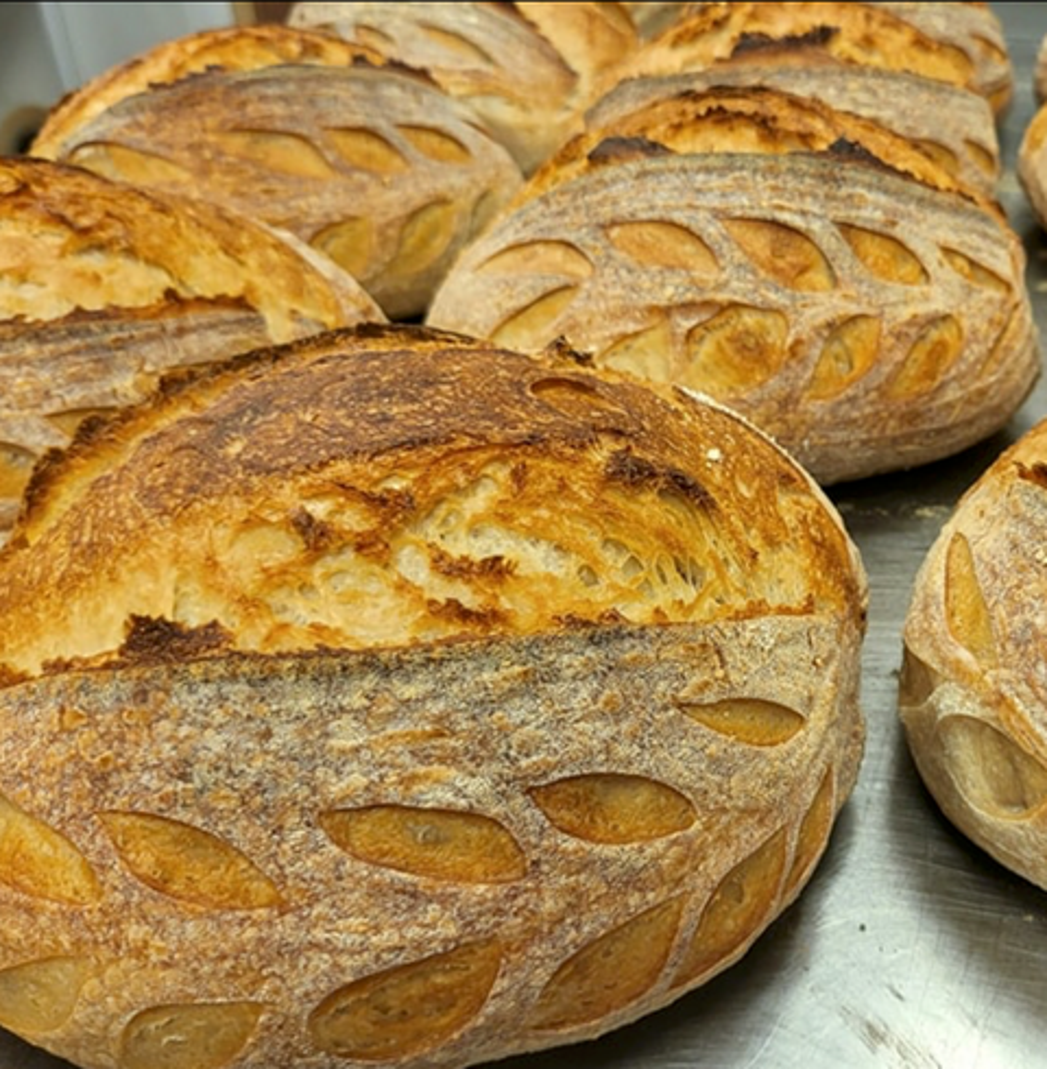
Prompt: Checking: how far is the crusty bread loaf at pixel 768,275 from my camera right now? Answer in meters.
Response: 0.868 meters

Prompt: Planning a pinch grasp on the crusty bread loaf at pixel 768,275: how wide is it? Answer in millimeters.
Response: 127 millimeters

